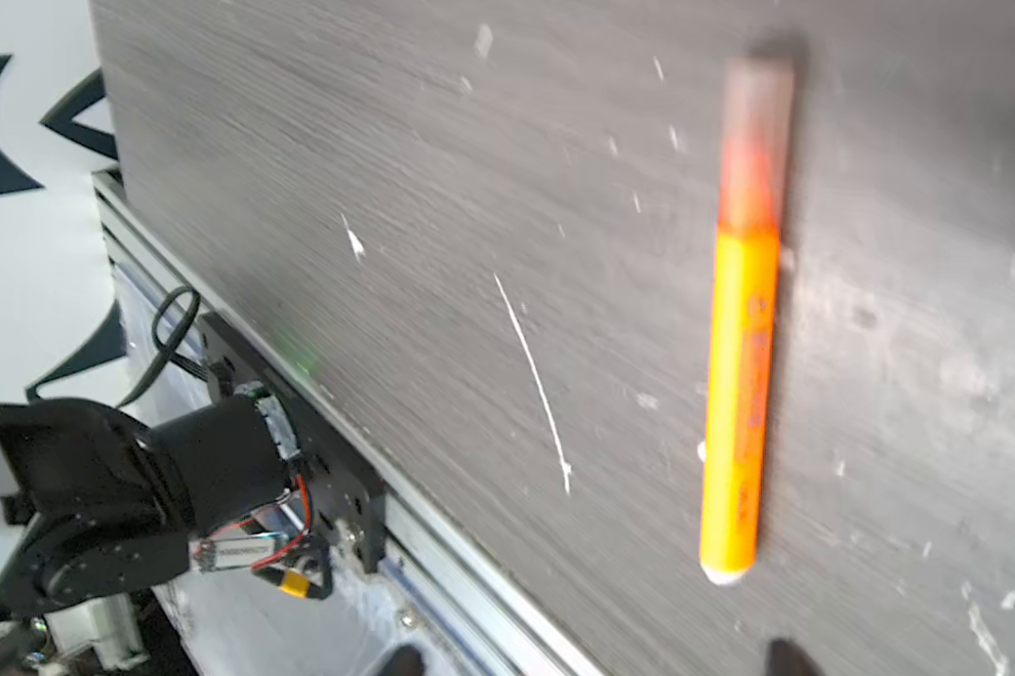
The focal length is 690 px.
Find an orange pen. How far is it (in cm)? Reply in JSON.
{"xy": [757, 79], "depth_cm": 14.9}
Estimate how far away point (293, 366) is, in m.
0.40
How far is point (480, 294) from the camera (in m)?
0.26
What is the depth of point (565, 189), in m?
0.21
